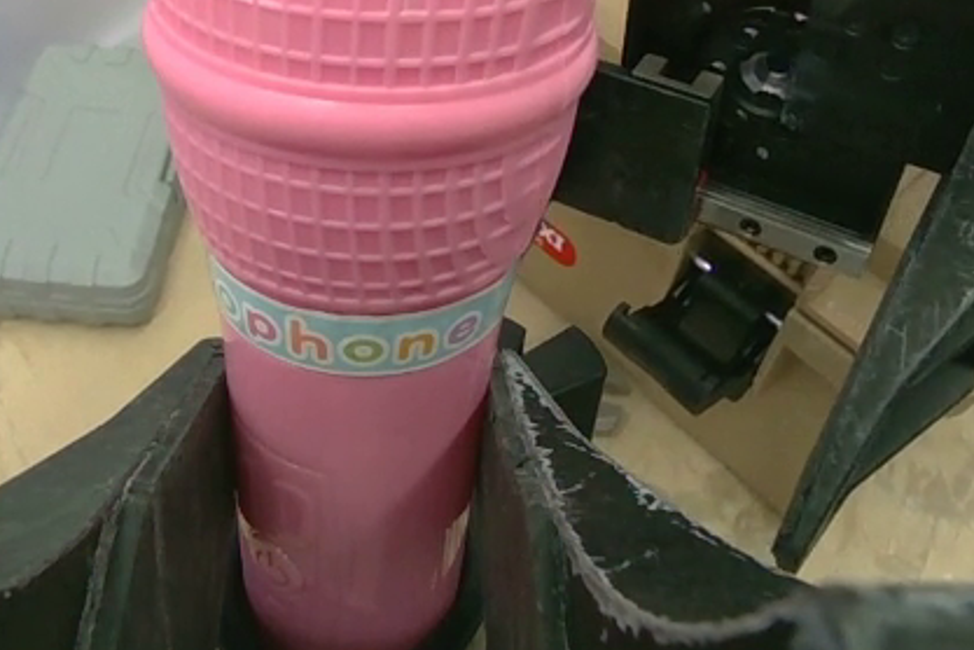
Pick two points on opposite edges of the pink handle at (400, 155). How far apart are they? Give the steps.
Real size ≈ 3.8 cm
Opposite edges: (173, 150), (560, 159)
Size in pixels = √((560 - 173)² + (159 - 150)²) = 387 px
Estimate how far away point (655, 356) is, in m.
0.40
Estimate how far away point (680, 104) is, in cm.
24.5
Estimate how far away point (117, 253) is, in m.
0.56
